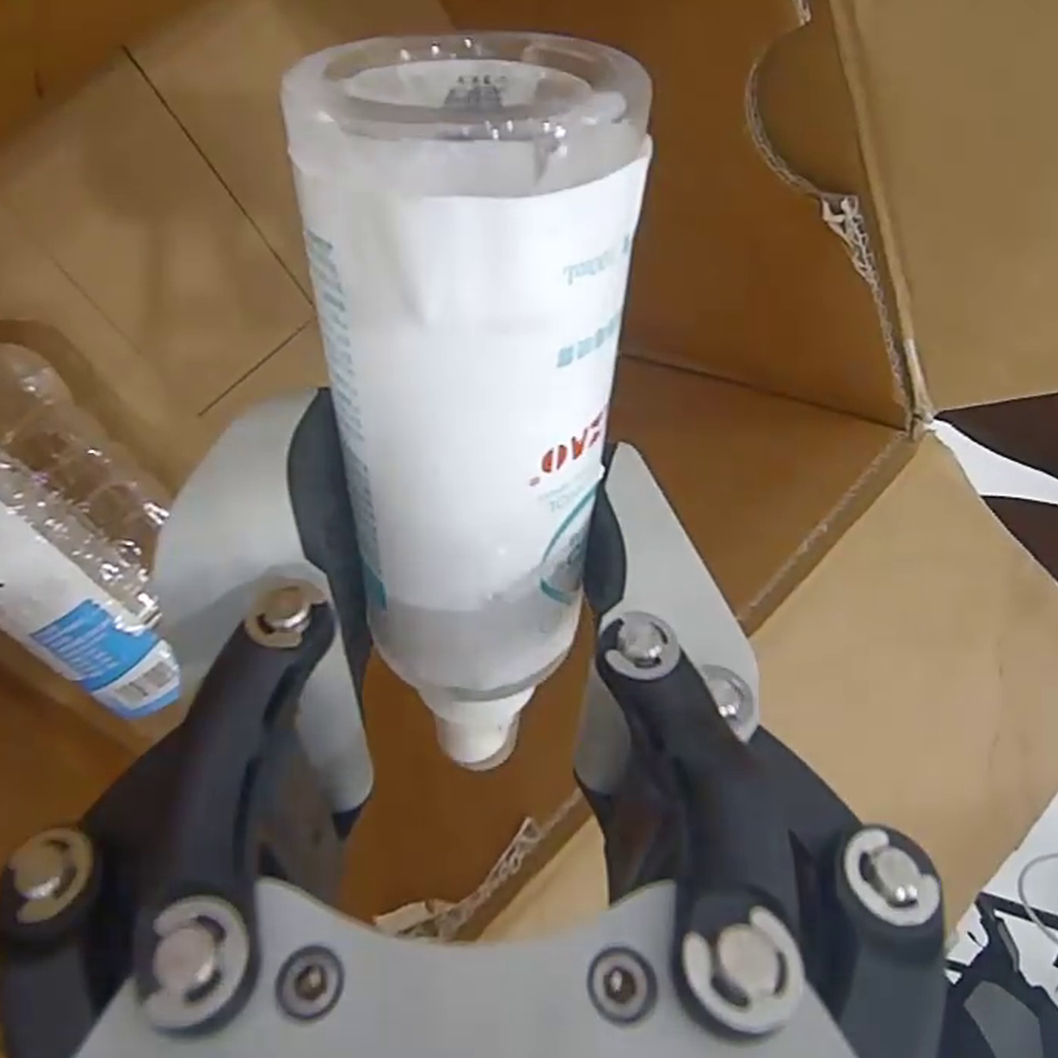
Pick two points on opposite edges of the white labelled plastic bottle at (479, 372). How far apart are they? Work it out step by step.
Actual size ≈ 12.3 cm
Edge pixels: (463, 36), (498, 760)
Size in the image = sqrt((498 - 463)^2 + (760 - 36)^2) = 725 px
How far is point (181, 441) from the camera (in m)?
0.28
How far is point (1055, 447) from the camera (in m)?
0.73
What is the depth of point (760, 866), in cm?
6.8
